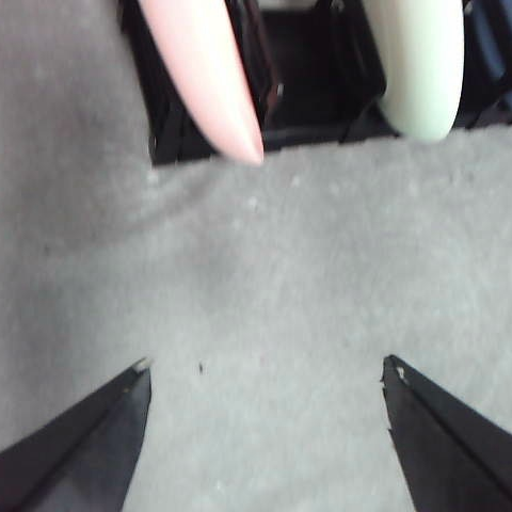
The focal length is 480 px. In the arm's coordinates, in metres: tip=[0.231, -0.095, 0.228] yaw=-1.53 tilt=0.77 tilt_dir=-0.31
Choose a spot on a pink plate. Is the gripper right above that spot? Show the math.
Pink plate: at (204, 76)
Spot straight below the gripper: (167, 413)
Error right in the image ≈ -0.009 m, after correcting for the viewing angle (in raw pixels, the point is right of the landing spot)
Error up in the image ≈ 0.150 m
Image right, in the arm's axes = (cos(yaw), sin(yaw)) = (cos(-1.53), sin(-1.53)) = (0.041, -0.999)
Image up, in the arm's axes = (-sin(yaw), cos(yaw)) = (0.999, 0.041)
Move = error right · image right + error up · image up = -0.009 · (0.041, -0.999) + 0.150 · (0.999, 0.041) = (0.149, 0.015) m
Goal = tip + move = (0.231, -0.095) + (0.149, 0.015) = (0.380, -0.080) m
Length of the move = √(0.149² + 0.015²) = 0.150 m
Lined up (within 0.02 m)? 0.150 ≥ 0.02, so no
